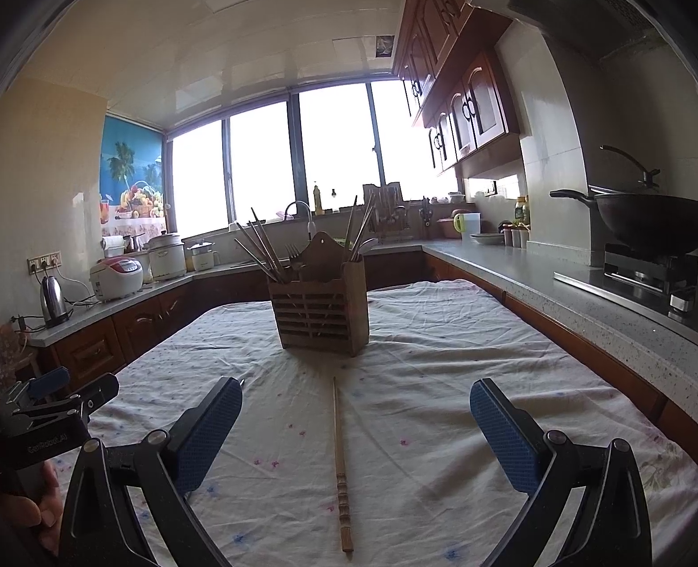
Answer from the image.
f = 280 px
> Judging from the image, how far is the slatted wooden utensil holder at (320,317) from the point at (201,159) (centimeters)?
About 228.7 centimetres
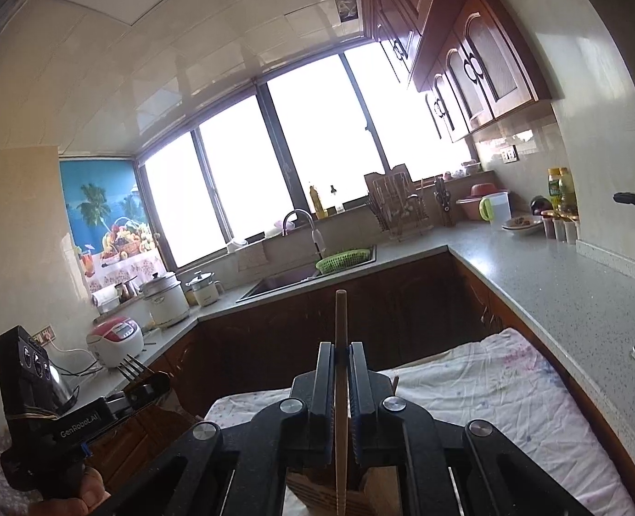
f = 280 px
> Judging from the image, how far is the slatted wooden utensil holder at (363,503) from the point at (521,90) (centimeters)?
About 91.6 centimetres
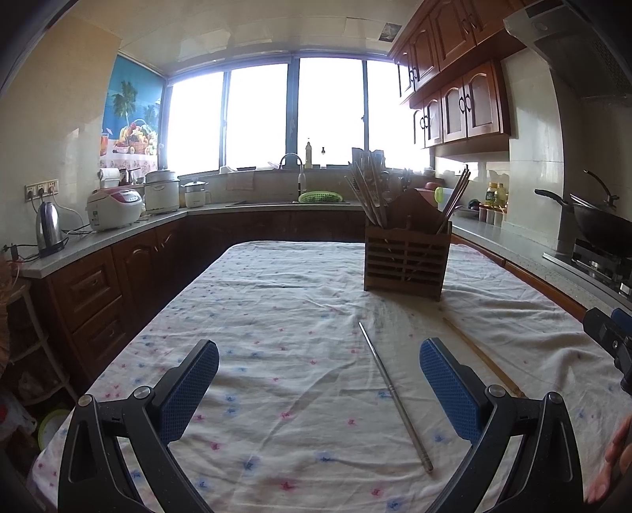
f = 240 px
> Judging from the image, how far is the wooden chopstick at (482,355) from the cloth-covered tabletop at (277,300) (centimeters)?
About 33.6 centimetres
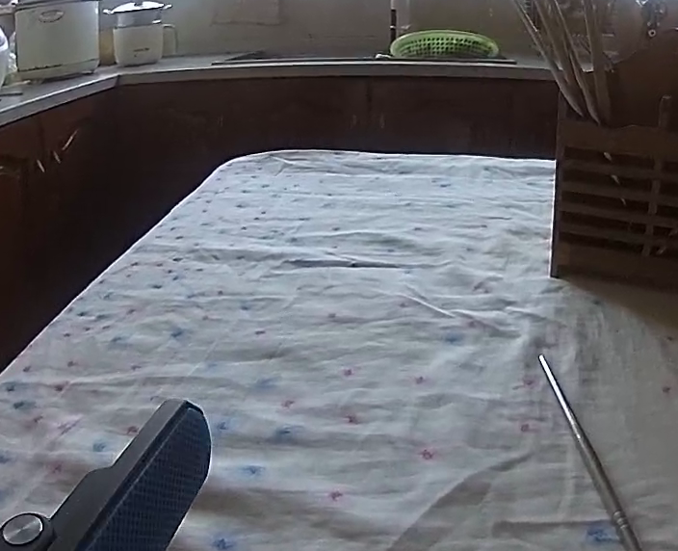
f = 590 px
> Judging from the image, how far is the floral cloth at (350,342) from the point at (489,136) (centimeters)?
About 127.1 centimetres
